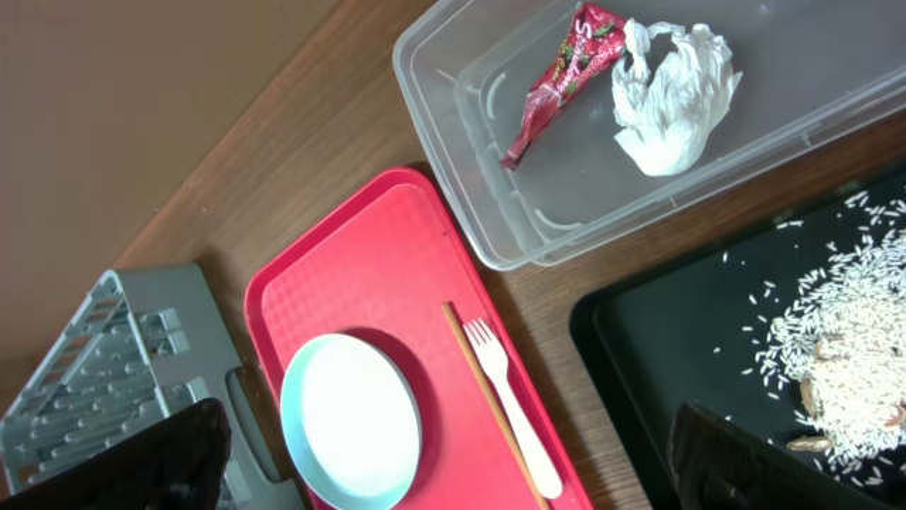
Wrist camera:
If someone blew on the red wrapper from the side facing away from the middle of the photo, which way would it drift in the image, right or left?

left

Is nudging the red wrapper to the left in the camera frame the way to close the gap between it and the gripper?

yes

